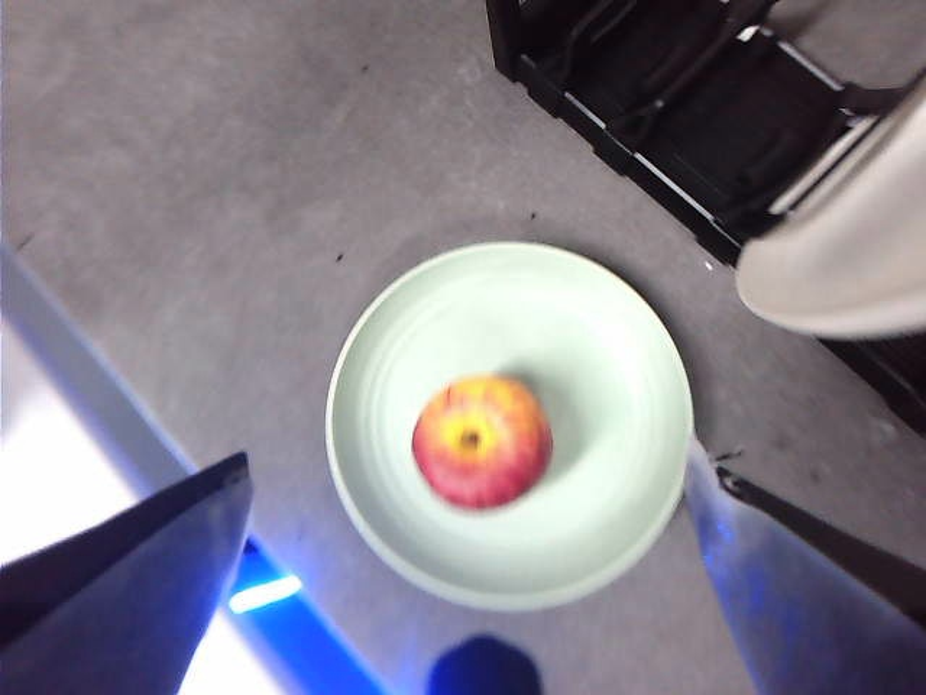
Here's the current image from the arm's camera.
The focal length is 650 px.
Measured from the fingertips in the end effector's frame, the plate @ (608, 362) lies 7.7 cm to the right, 7.1 cm down and 22.6 cm forward.
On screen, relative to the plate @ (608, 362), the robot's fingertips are lower.
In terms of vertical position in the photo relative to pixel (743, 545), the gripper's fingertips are further up.
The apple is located 17.8 cm from the end effector's fingertips.
